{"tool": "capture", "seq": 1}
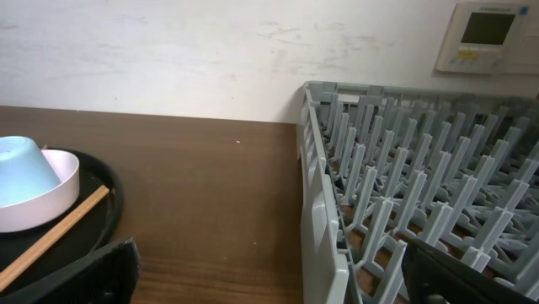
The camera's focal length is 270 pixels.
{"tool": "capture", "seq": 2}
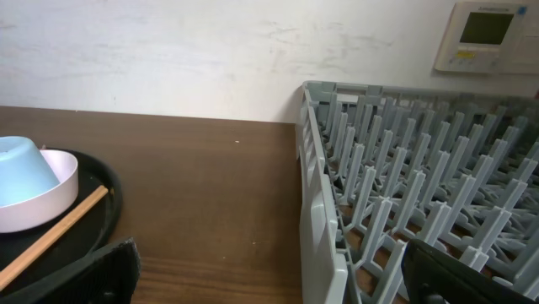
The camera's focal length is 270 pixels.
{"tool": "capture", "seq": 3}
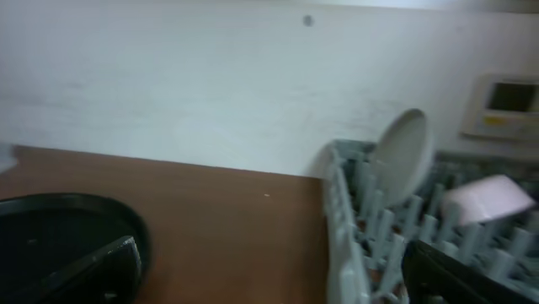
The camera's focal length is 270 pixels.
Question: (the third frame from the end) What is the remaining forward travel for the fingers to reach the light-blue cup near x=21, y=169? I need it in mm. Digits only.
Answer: 186

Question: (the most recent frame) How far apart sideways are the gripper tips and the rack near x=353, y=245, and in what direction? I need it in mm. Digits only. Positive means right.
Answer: 85

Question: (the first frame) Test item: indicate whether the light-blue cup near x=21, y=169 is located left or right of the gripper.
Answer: left

